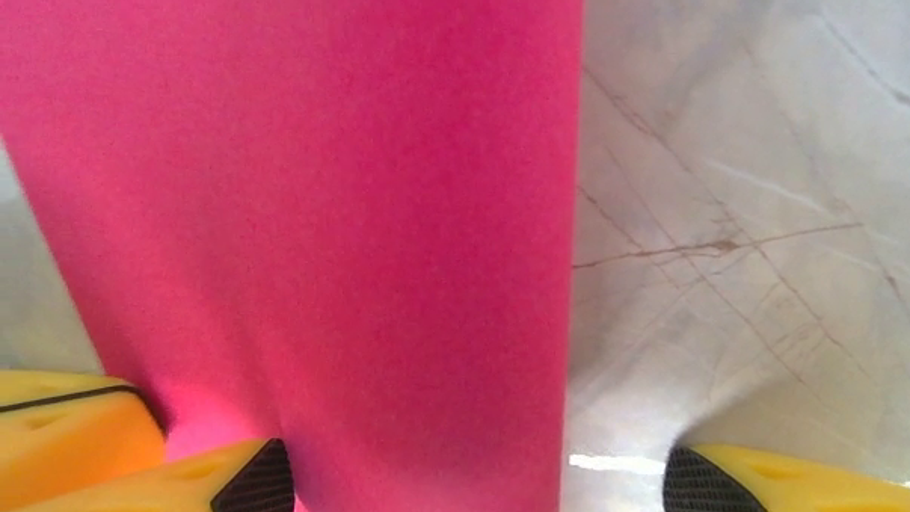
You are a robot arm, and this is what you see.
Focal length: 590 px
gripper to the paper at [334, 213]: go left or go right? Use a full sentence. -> The lateral correction needed for the paper at [334, 213] is to the left.
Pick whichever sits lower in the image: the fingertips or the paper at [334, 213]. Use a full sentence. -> The fingertips are lower in the image.
